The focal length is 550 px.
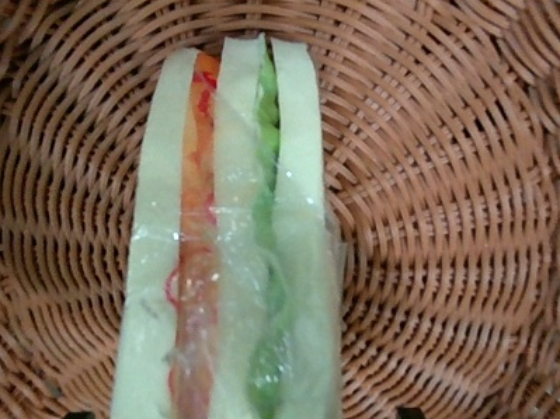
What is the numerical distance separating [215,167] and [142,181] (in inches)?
0.74

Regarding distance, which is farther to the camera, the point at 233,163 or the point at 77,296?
the point at 77,296

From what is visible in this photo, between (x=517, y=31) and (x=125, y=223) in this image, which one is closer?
(x=517, y=31)

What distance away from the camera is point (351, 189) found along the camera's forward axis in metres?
0.19

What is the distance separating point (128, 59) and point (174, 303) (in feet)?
0.35

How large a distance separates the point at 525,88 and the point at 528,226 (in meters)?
0.05

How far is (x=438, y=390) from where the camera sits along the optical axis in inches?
8.19

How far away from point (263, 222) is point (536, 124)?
4.20 inches

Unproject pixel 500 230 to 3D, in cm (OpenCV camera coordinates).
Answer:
(7.9, 0.8, 19.0)

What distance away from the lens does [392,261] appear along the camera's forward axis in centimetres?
19.7

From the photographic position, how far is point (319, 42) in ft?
0.59

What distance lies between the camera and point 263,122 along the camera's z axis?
0.14 m

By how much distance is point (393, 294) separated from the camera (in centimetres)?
20.1

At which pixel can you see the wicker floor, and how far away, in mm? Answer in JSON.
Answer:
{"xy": [515, 215], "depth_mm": 186}

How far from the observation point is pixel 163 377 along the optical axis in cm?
11.2

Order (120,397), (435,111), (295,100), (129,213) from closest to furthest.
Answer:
(120,397), (295,100), (435,111), (129,213)

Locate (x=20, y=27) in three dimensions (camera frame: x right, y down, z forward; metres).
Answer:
(-0.087, -0.062, 0.190)

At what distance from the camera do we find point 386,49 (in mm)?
177

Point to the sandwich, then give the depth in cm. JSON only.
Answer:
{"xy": [228, 271], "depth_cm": 12.0}
